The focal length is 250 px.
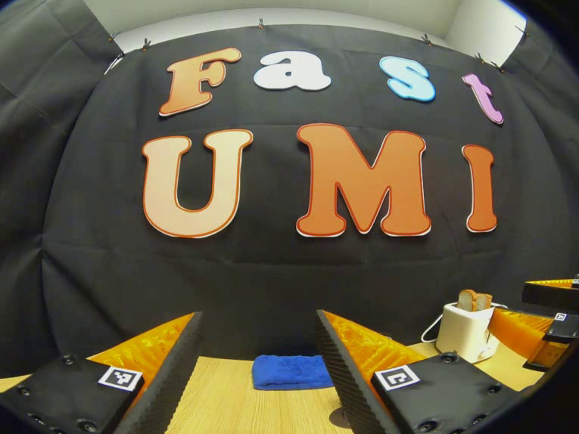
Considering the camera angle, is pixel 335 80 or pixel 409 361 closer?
pixel 409 361

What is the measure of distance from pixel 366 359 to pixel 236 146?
1.934 feet

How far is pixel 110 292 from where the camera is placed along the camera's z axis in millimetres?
506

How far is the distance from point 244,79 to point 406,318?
93.2 cm

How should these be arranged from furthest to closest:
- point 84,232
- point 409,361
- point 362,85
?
point 362,85
point 84,232
point 409,361

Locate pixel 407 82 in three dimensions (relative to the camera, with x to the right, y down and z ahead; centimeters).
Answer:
(44.4, -53.4, 66.1)

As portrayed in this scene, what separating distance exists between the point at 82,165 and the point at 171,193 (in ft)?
1.109

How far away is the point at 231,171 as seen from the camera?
572 millimetres

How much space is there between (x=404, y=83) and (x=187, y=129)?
750 mm

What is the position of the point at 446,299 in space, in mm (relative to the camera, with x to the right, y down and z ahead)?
(464, 265, 551)

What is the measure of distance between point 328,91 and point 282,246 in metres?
0.523

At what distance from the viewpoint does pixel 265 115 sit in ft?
1.966

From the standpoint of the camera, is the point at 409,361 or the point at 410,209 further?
the point at 410,209

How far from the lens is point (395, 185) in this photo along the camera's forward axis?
572 mm

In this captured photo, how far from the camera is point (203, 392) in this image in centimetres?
36.4

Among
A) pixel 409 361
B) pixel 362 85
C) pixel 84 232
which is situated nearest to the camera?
pixel 409 361

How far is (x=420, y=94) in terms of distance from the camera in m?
0.651

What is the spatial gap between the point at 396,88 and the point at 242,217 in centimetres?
69.3

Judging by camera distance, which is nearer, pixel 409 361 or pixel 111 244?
pixel 409 361

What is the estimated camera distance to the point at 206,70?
0.639 m

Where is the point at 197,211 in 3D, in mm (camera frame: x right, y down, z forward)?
(-224, -16, 559)

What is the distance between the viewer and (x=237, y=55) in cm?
65.4

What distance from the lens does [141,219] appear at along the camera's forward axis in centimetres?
55.3
